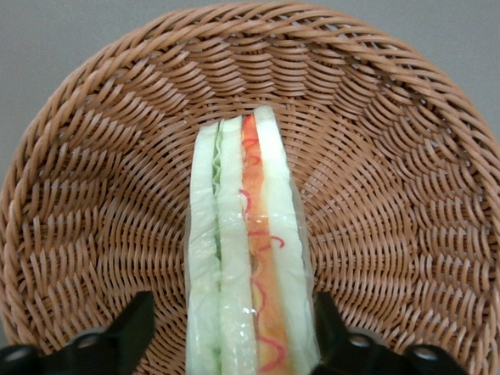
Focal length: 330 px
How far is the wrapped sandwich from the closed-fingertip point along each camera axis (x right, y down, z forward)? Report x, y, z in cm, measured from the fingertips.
0.6, -2.4, -3.2
